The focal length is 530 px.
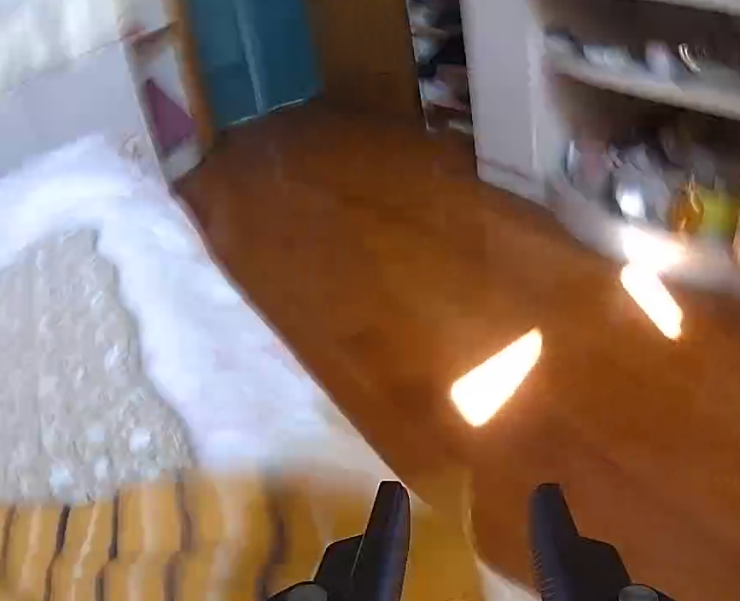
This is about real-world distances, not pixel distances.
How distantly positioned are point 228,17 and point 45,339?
291.8 centimetres

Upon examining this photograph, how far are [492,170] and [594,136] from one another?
373mm

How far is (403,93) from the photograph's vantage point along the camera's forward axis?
2.46 meters

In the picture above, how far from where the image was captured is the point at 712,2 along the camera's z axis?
2.696 ft

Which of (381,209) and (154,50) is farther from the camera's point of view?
(154,50)

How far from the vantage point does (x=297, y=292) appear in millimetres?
1463

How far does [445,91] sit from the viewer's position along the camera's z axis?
212.7 centimetres

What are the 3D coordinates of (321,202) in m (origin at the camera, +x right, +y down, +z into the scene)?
(-0.186, -0.363, 1.926)

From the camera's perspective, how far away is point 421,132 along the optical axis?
7.992ft

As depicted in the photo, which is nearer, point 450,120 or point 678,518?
point 678,518

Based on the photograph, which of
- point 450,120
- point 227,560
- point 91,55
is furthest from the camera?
point 450,120

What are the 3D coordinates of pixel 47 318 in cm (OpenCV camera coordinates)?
(-26.2, 0.6, 36.5)

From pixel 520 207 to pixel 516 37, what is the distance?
60.7cm

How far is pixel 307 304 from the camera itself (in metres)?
1.40

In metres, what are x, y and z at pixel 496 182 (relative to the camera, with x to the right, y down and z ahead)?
(0.433, -0.423, 1.781)

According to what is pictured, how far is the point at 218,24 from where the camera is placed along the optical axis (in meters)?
2.64

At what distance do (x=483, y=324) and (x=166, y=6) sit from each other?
2.32m

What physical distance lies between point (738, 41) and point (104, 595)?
5.452 ft

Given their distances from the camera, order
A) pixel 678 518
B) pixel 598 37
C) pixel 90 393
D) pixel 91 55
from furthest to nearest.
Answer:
pixel 91 55 → pixel 598 37 → pixel 678 518 → pixel 90 393

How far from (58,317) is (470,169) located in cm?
184.6

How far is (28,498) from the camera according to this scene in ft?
0.74

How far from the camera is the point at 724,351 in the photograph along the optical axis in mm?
1018
